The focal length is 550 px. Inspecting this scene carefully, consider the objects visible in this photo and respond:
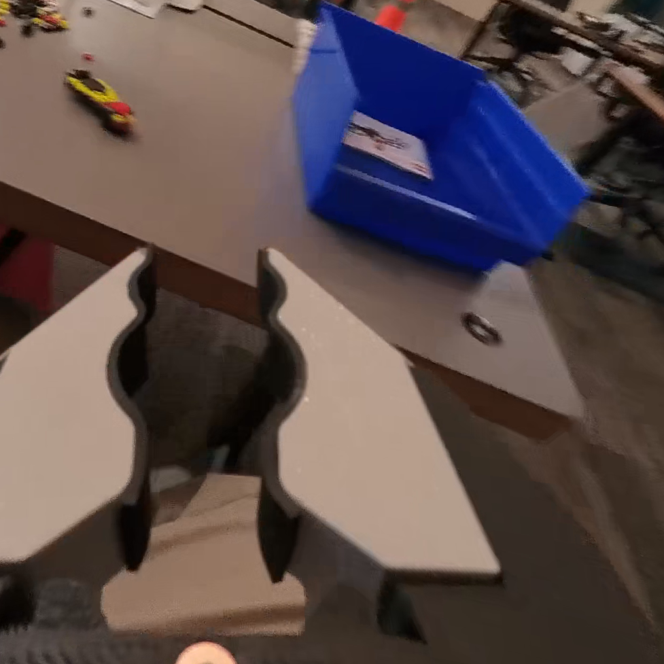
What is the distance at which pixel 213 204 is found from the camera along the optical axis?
40.8 cm

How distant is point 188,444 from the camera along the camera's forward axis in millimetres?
1081

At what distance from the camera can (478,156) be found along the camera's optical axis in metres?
0.623

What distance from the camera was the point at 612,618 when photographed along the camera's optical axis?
69 mm

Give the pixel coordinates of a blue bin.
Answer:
[468,213]

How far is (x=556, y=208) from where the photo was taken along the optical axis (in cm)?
50.9

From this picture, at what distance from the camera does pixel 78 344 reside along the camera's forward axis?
9.0cm

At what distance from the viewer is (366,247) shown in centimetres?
47.7

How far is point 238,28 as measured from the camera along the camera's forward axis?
74.5 cm

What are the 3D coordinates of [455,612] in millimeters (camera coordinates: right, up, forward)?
(12, -30, 66)

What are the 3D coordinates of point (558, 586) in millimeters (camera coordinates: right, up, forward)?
(23, -28, 71)
